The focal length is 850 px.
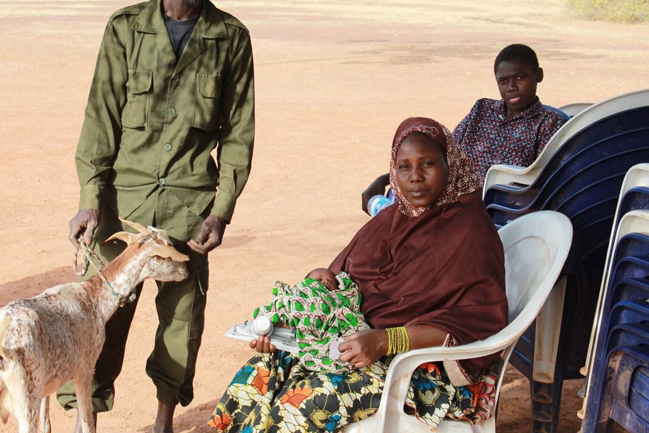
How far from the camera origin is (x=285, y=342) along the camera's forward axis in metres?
3.39

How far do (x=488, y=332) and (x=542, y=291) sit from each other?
256mm

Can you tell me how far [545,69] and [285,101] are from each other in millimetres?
7333

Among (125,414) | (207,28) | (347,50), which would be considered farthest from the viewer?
(347,50)

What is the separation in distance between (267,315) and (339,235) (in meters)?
4.77

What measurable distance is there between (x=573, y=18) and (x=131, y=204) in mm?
32076

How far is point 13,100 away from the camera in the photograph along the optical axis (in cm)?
1376

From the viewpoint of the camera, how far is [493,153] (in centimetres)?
480

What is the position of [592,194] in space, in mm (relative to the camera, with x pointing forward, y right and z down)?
(3815, 1208, -98)

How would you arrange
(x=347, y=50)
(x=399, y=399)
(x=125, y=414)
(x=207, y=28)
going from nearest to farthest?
(x=399, y=399), (x=207, y=28), (x=125, y=414), (x=347, y=50)

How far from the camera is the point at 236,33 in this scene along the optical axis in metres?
3.86

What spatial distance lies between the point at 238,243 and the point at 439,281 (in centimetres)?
463

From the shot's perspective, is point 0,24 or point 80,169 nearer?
point 80,169

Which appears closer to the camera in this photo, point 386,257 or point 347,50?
point 386,257

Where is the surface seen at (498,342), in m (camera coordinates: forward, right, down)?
(3.12, 0.64, 0.46)

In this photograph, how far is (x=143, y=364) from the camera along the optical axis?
525cm

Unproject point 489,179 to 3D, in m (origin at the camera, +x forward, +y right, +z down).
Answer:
(4.44, 0.87, -0.19)

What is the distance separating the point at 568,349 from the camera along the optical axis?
3.84m

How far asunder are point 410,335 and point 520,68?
2.20 metres

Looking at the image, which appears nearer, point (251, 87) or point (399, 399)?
point (399, 399)

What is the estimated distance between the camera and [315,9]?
1284 inches

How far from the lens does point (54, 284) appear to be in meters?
6.50

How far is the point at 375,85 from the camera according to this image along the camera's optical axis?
1674cm
